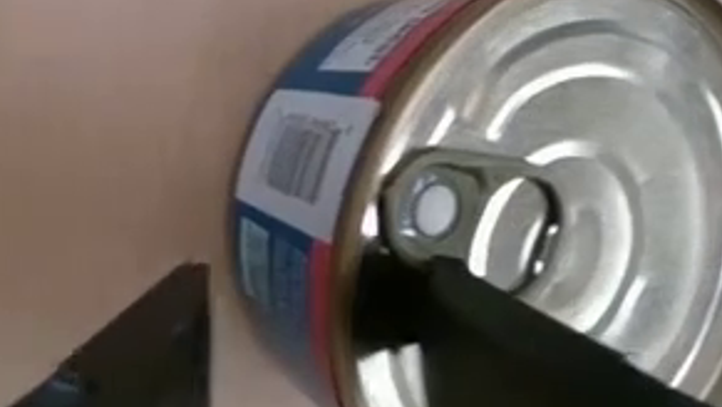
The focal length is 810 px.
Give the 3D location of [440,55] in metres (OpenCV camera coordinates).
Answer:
(0.010, -0.019, 0.105)

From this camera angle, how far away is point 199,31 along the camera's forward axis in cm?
10.8

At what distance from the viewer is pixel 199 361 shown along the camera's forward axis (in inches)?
3.55

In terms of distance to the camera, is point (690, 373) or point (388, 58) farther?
point (690, 373)

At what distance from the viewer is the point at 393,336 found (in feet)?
0.350

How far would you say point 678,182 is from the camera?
12.8 centimetres

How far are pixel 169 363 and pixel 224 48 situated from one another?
0.169 ft

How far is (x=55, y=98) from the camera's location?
10.0cm

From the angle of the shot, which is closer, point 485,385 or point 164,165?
point 485,385

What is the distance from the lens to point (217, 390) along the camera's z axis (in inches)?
4.89

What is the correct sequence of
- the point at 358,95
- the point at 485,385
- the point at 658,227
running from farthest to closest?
the point at 658,227, the point at 358,95, the point at 485,385

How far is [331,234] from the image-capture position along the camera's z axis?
0.104 metres

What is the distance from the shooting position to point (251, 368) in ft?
0.416

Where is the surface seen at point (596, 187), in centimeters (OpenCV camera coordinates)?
(3.3, -0.2, 12.1)

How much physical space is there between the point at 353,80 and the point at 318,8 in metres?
0.015

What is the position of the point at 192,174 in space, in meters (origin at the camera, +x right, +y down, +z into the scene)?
(-0.024, -0.004, 0.113)

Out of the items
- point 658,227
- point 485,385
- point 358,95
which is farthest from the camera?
point 658,227

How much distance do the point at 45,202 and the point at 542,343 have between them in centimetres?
6.4

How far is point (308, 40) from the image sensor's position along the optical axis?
11.8 cm

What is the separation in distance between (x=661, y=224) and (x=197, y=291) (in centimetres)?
7.2

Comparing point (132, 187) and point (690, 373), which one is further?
point (690, 373)

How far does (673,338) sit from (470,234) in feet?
0.138

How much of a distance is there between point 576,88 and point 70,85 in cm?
6.9
